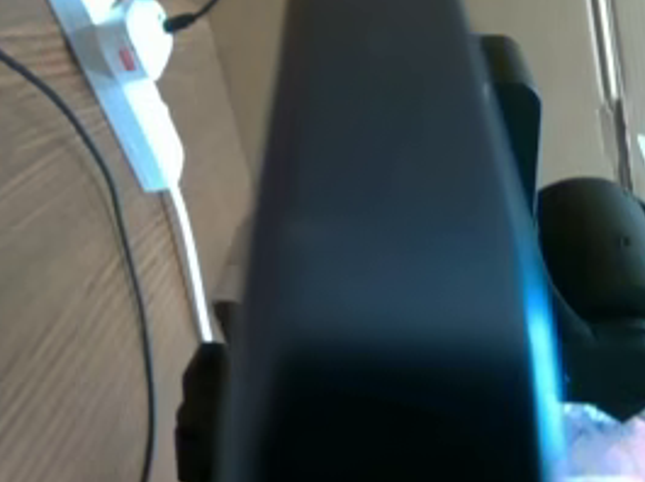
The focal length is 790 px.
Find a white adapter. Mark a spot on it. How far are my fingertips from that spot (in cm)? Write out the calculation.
Where the fingertips would meet: at (303, 478), depth ≈ 9.5 cm
White adapter: at (122, 42), depth ≈ 53.8 cm
Forward = object depth − fingertip depth = 53.8 − 9.5 = 44.3 cm
Right of the fingertips ≈ -12.7 cm
Down from the fingertips ≈ -14.0 cm
Total distance = √(forward² + right² + down²) = √(44.3² + (-12.7)² + (-14.0)²) = 48.2 cm
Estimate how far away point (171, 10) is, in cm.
78.9
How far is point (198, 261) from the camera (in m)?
0.689
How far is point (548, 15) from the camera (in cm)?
87.0
